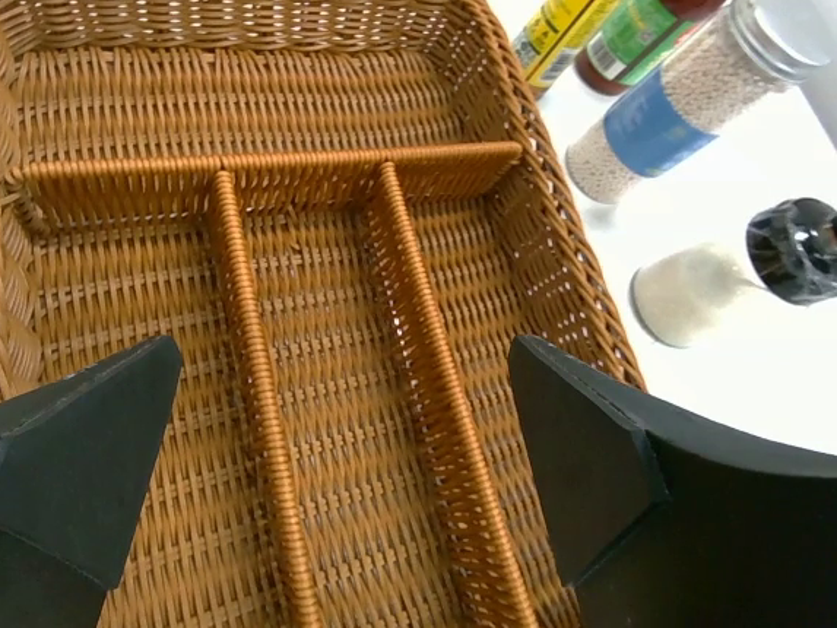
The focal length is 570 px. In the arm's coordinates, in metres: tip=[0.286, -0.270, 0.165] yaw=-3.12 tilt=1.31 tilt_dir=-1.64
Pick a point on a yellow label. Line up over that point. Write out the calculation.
Yellow label: pixel (566, 22)
Where the gripper would land: (273, 412)
Offset right in the picture ≈ 0.170 m
Offset up in the picture ≈ 0.255 m
Picture right, in the arm's axes = (cos(yaw), sin(yaw)) = (cos(-3.12), sin(-3.12)) = (-1.000, -0.022)
Picture up, in the arm's axes = (-sin(yaw), cos(yaw)) = (0.022, -1.000)
Move = offset right · picture right + offset up · picture up = 0.170 · (-1.000, -0.022) + 0.255 · (0.022, -1.000) = (-0.164, -0.259) m
Goal = tip + move = (0.286, -0.270) + (-0.164, -0.259) = (0.122, -0.529) m
Distance to move = √((-0.164)² + (-0.259)²) = 0.307 m
Lined up before moving (within 0.02 m)? 0.307 ≥ 0.02, so no
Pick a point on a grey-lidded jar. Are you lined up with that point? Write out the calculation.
Grey-lidded jar: pixel (767, 40)
Where the gripper would land: (273, 412)
Offset right in the picture ≈ 0.219 m
Offset up in the picture ≈ 0.180 m
Picture right, in the arm's axes = (cos(yaw), sin(yaw)) = (cos(-3.12), sin(-3.12)) = (-1.000, -0.022)
Picture up, in the arm's axes = (-sin(yaw), cos(yaw)) = (0.022, -1.000)
Move = offset right · picture right + offset up · picture up = 0.219 · (-1.000, -0.022) + 0.180 · (0.022, -1.000) = (-0.215, -0.185) m
Goal = tip + move = (0.286, -0.270) + (-0.215, -0.185) = (0.071, -0.455) m
Distance to move = √((-0.215)² + (-0.185)²) = 0.284 m
Lined up (within 0.02 m)? 0.284 ≥ 0.02, so no
